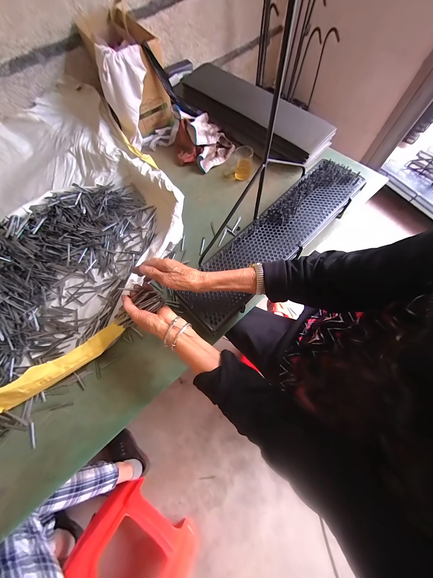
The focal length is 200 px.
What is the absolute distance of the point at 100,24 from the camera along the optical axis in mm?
737

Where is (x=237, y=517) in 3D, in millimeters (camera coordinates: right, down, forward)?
(94, 1003, 859)

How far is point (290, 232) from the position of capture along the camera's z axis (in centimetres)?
50.4

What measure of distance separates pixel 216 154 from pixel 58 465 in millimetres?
989

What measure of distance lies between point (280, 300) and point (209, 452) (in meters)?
0.891

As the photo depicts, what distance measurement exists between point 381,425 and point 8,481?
27.35 inches

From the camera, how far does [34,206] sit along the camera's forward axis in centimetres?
61.8

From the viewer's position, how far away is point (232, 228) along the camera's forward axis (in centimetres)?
61.7

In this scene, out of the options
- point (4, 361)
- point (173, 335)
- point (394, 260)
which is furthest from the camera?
point (4, 361)

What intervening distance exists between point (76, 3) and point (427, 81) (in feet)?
5.001

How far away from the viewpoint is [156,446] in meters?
0.926

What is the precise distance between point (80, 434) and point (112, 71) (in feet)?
3.260

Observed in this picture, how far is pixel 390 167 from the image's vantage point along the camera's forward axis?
4.202 feet

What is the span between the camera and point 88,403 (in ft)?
1.504

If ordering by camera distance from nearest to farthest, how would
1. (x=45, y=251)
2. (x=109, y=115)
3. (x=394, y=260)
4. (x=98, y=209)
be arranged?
(x=394, y=260) < (x=45, y=251) < (x=98, y=209) < (x=109, y=115)

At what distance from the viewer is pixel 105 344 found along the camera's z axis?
468 millimetres

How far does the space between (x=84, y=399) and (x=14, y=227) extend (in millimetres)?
527

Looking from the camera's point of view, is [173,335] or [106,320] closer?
[173,335]

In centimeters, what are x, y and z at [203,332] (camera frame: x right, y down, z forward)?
(-3.3, 11.4, 51.0)

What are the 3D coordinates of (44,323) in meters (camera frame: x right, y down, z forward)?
(-0.466, 0.094, 0.531)

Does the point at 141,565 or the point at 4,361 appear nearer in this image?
the point at 4,361

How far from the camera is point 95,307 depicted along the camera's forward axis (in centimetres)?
54.5
